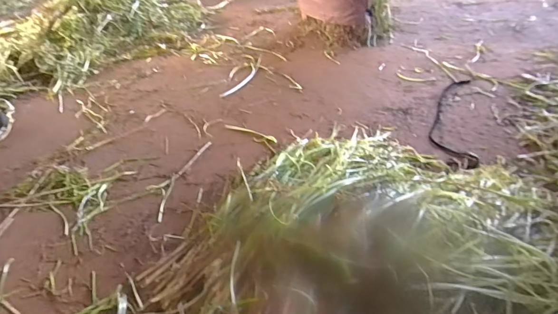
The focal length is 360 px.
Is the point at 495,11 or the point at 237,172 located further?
the point at 495,11

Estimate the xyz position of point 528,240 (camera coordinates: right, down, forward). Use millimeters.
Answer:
(523, 176, 755)

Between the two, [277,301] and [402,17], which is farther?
[402,17]

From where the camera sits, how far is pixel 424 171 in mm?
977

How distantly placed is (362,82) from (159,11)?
1.370m

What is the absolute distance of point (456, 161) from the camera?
3.372 ft

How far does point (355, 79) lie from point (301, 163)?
62.6cm

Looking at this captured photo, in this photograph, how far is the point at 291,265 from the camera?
2.222 feet

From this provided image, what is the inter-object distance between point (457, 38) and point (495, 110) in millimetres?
636

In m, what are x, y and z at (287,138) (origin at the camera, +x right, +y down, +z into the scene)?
(0.027, -0.059, 1.159)

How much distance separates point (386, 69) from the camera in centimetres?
148.2

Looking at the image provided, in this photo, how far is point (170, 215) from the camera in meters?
0.940

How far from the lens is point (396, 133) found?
115.5 centimetres

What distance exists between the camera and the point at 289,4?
228.2 centimetres

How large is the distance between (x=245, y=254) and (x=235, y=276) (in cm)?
5.0

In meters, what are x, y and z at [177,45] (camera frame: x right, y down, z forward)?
(-0.520, -0.568, 1.836)

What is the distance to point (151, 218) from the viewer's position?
0.935 meters

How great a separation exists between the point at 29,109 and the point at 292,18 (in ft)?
4.594

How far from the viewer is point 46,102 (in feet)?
4.836

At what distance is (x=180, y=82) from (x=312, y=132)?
2.304 ft

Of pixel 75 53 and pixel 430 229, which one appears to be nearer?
pixel 430 229

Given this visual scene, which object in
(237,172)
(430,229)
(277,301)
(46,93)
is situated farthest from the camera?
(46,93)

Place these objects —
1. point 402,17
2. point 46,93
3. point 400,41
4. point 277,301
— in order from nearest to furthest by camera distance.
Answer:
point 277,301, point 46,93, point 400,41, point 402,17
